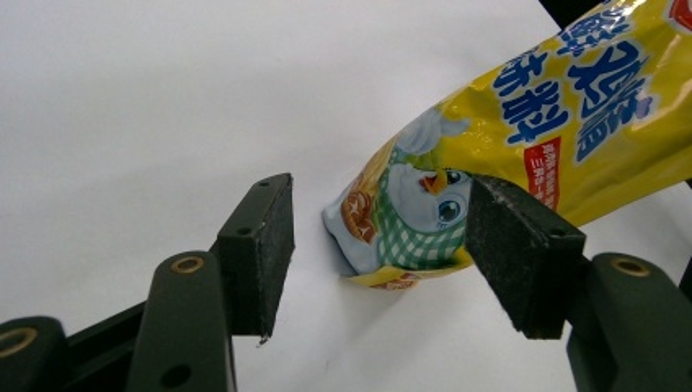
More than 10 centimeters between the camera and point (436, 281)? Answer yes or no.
yes
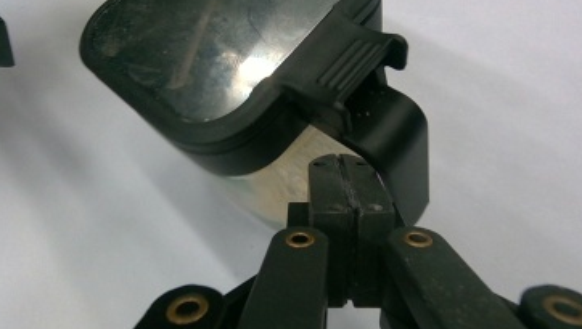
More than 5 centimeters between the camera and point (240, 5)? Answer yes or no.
yes
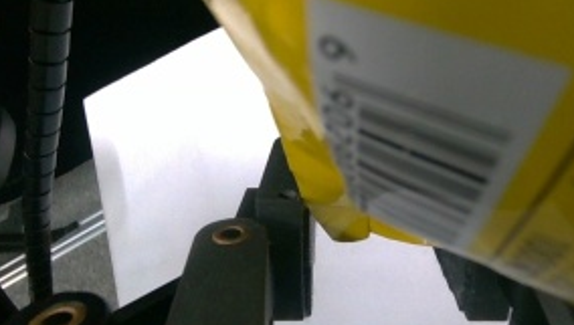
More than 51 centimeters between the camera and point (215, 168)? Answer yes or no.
no
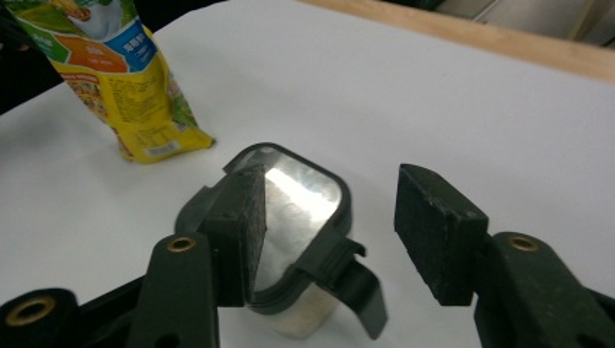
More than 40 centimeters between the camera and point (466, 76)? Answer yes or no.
no
